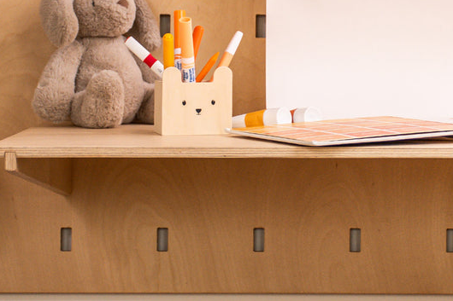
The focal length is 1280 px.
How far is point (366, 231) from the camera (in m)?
1.573
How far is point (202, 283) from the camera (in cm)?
157.2
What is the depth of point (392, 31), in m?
1.545
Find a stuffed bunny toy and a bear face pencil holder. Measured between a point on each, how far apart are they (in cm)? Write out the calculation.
Stuffed bunny toy: pixel (95, 52), depth ≈ 151.6 cm
Bear face pencil holder: pixel (193, 104), depth ≈ 144.2 cm
Gap in the image plane ≈ 14.0 cm
Depth gap = 151.6 - 144.2 = 7.4 cm
Straight-line distance = √(gap in the image plane² + depth gap²) = √(14.0² + 7.4²) = 15.8 cm
